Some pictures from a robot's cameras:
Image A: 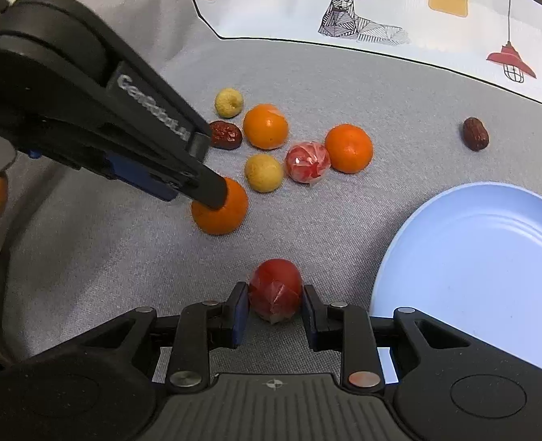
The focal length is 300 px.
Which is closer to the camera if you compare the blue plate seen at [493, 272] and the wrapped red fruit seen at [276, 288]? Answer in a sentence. Comparing how far the blue plate seen at [493, 272] and the wrapped red fruit seen at [276, 288] are from the camera, the nearer is the wrapped red fruit.
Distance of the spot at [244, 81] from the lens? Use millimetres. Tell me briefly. The spot at [244, 81] is at a depth of 304 millimeters.
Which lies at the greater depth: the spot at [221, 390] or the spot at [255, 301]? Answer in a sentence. Ranking the spot at [221, 390] and the spot at [255, 301] by depth, the farther comes out as the spot at [255, 301].
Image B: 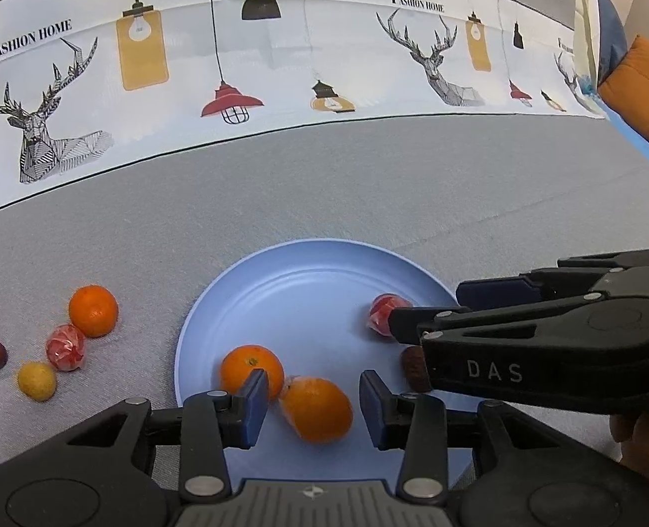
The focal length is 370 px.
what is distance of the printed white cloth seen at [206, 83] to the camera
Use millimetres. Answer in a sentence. Along the camera's viewing axis, the printed white cloth seen at [206, 83] is 426 millimeters out.
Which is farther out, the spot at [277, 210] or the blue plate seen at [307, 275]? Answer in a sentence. Comparing how far the spot at [277, 210] and the blue plate seen at [307, 275] are from the camera, the farther is the spot at [277, 210].
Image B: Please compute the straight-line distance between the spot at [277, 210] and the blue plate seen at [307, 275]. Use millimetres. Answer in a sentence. The estimated distance from the blue plate seen at [307, 275] to the spot at [277, 210] is 85 millimeters.
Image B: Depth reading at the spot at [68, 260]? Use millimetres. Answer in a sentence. The z-distance from the camera to the spot at [68, 260] is 262 millimeters.
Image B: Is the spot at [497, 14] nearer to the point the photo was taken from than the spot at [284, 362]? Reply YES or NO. NO
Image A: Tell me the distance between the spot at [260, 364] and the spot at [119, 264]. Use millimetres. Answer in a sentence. The 3D distance between the spot at [260, 364] and the spot at [119, 264] comes to 124 millimeters.
